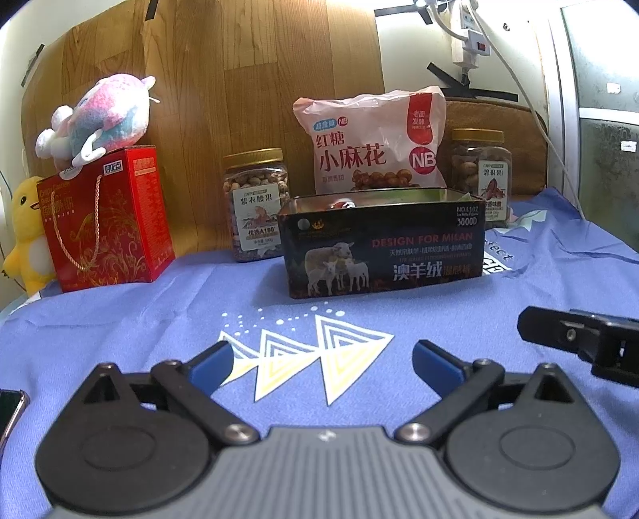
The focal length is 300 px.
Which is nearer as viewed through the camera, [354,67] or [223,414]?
[223,414]

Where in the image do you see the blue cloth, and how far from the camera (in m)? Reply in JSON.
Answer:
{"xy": [160, 319], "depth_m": 0.257}

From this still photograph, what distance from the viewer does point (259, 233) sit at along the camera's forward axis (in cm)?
39.7

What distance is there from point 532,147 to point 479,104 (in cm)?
16.7

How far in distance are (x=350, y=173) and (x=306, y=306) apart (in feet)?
0.758

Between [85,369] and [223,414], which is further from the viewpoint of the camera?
[85,369]

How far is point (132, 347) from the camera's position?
215 millimetres

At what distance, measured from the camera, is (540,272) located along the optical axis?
0.837ft

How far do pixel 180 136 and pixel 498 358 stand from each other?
1.698 feet

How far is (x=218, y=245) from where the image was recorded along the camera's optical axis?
482mm

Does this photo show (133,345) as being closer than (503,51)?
Yes

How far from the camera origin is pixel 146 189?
14.08 inches

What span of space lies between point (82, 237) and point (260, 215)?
10.97 inches

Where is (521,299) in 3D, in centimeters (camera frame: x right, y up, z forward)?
(17.5, -2.3, 22.7)

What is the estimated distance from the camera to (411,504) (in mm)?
38

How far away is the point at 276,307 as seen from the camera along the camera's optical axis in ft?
0.865

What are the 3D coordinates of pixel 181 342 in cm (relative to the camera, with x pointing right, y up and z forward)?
(-12.0, -5.7, 22.1)

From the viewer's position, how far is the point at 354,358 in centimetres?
19.8
